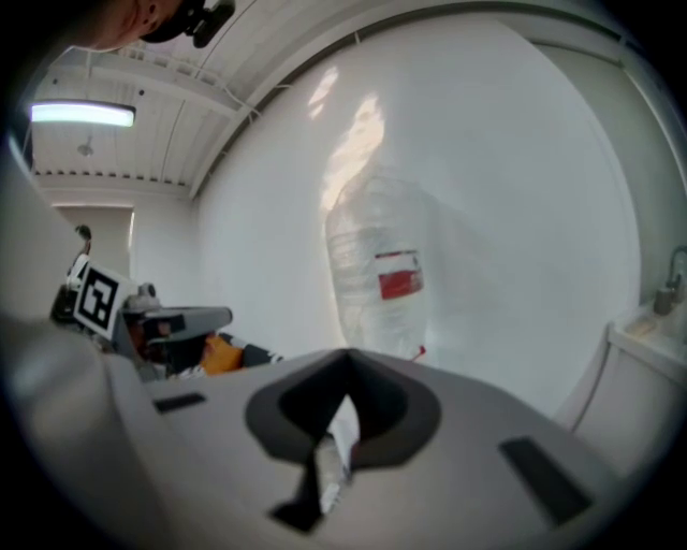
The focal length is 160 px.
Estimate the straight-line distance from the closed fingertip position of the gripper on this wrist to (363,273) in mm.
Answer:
254

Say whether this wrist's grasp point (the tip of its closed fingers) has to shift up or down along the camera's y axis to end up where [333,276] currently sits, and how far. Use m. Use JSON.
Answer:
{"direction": "up", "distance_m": 0.040}

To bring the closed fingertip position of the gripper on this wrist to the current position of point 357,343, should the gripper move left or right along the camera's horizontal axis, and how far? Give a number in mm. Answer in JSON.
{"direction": "right", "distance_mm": 35}

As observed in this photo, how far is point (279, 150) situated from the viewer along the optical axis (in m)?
0.898

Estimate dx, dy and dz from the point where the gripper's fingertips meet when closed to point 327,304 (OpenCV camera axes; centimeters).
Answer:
(-8.0, 9.9, 63.0)

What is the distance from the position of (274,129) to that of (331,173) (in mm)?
835

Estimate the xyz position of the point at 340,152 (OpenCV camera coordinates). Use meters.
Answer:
(-0.028, -0.558, 0.657)

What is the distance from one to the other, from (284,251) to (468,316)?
35.37 inches

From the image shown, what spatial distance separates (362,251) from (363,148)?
1.798ft

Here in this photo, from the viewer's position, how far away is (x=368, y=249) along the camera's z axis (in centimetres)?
34.5

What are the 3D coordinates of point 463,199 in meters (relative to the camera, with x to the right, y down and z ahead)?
(0.375, -0.233, 0.432)

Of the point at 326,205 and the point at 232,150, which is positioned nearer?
the point at 326,205

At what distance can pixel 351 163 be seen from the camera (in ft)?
2.079

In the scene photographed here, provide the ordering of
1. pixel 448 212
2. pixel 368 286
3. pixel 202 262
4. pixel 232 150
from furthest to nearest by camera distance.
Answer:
pixel 202 262
pixel 232 150
pixel 448 212
pixel 368 286

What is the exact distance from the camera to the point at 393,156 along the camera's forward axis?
1.768ft

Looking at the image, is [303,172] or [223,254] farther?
[223,254]

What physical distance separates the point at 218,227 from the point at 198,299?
1.804 meters

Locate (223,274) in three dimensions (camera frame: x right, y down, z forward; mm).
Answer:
(-1253, 30, 1423)

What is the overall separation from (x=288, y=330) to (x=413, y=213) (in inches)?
35.04

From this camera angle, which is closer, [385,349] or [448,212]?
[385,349]

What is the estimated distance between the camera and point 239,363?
3.578 ft

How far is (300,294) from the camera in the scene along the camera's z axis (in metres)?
0.830

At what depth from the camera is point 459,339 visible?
456 mm

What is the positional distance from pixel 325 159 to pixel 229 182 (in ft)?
4.491

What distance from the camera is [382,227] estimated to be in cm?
34.3

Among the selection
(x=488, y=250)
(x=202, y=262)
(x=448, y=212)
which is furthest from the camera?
(x=202, y=262)

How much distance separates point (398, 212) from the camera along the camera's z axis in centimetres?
35.4
